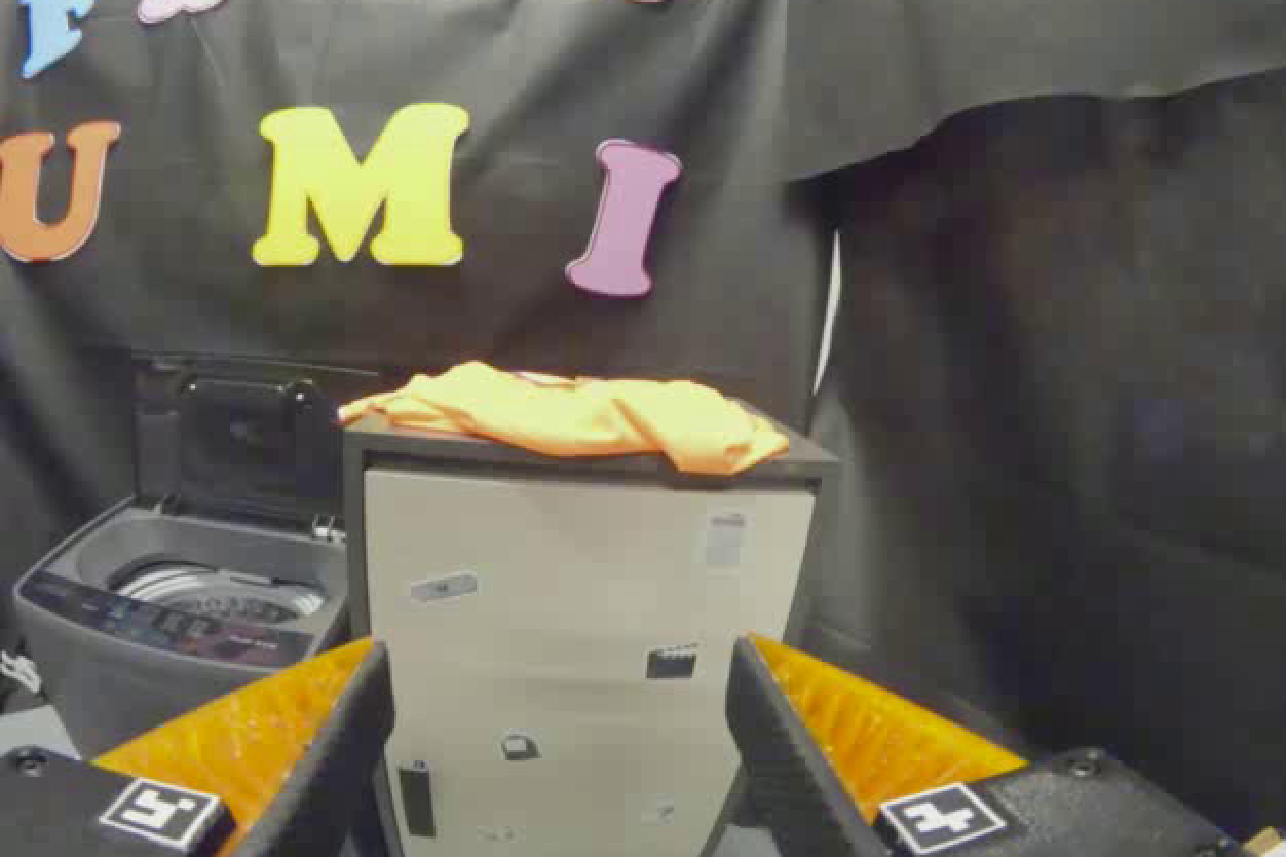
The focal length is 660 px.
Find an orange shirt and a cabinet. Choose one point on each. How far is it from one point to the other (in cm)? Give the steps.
Orange shirt: pixel (570, 418), depth ≈ 52.8 cm
Cabinet: pixel (570, 671), depth ≈ 55.4 cm
Gap across the image ≈ 26.7 cm
Depth gap = 55.4 - 52.8 = 2.6 cm
Total distance = √(gap across the image² + depth gap²) = √(26.7² + 2.6²) = 26.8 cm
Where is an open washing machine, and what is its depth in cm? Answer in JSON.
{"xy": [200, 619], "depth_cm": 56.6}
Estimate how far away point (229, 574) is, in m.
0.791
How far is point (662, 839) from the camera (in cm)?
62.2
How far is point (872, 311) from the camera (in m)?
0.978
